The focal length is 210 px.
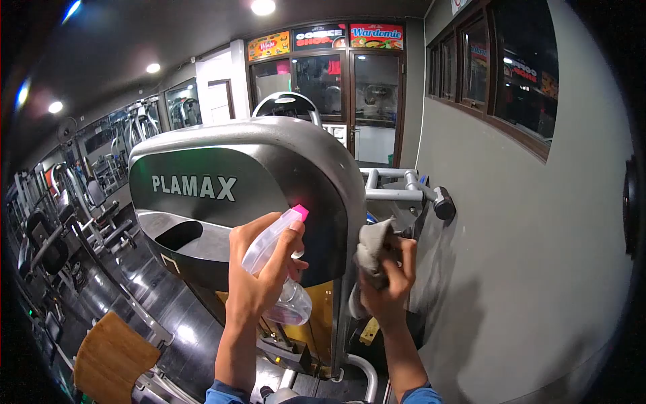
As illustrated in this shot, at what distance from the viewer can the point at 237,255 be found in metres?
0.183

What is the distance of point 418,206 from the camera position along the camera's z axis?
0.878 meters

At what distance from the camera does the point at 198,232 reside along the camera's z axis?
329 millimetres

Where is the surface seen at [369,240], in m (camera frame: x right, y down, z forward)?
(0.055, 0.040, 0.237)

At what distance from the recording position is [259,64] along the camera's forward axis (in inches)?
88.79

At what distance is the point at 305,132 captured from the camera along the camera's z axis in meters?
0.237

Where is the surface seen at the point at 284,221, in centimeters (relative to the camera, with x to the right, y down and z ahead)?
(-3.7, 1.4, 19.9)

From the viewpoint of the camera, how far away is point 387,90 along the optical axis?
3.499 m

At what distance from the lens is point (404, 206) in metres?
0.917

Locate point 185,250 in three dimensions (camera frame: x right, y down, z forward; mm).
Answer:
(-233, 74, 289)

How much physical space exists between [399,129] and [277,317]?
238.4 cm

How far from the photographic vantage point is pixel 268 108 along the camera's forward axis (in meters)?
1.539

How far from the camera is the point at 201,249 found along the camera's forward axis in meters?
0.291

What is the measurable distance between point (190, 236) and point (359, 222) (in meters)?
0.296

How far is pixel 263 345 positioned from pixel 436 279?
38.64 inches
